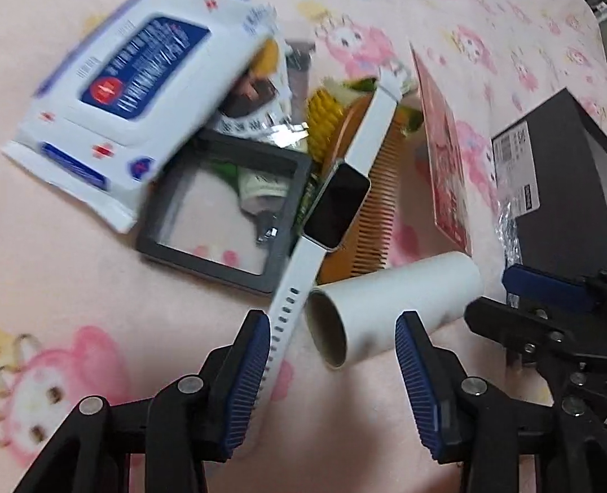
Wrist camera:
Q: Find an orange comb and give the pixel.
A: (372, 202)
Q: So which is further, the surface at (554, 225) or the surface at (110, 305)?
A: the surface at (554, 225)
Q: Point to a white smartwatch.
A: (335, 202)
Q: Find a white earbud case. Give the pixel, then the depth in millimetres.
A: not in frame
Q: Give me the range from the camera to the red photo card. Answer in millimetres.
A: 212 mm
